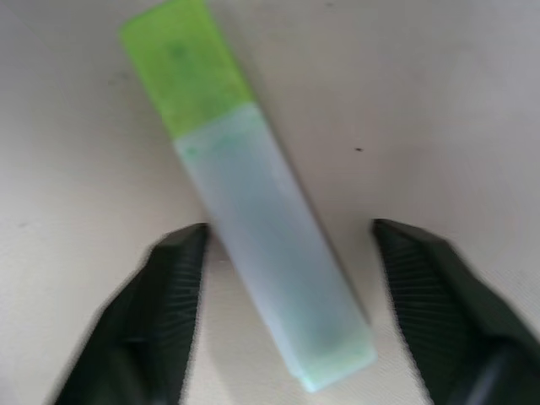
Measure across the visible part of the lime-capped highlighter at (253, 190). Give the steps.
Actual size ≈ 2.4 cm
Endpoints: (209, 212), (290, 172)
Size in the image = √((290 − 209)² + (212 − 172)²) = 90 px
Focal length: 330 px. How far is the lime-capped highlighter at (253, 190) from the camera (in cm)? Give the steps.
Distance = focal length × actual size / size in the image = 330 × 2.4 / 90 = 8.8 cm
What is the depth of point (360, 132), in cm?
9.3
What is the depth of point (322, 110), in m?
0.092
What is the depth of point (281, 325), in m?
0.091
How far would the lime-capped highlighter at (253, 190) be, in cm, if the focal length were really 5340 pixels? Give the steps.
Distance = focal length × actual size / size in the image = 5340 × 2.4 / 90 = 142.4 cm
